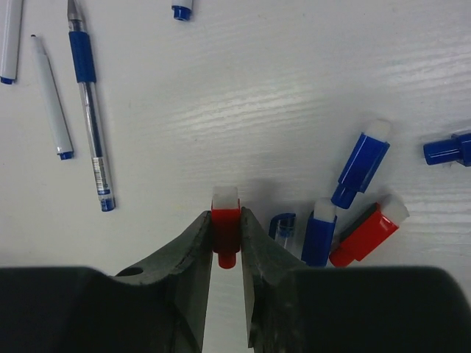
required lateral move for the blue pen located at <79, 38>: Left
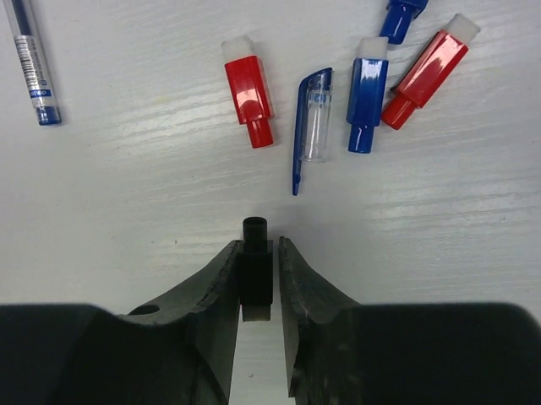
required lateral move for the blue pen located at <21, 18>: Left
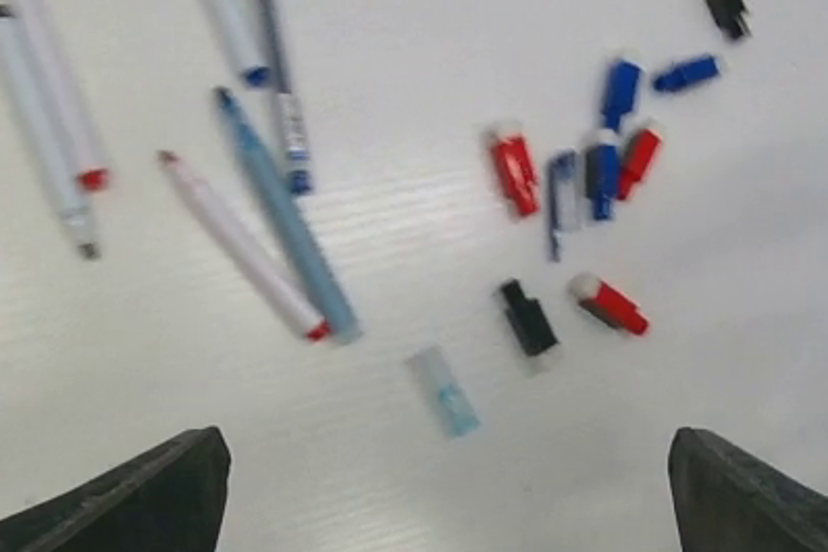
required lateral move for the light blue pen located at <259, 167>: Left
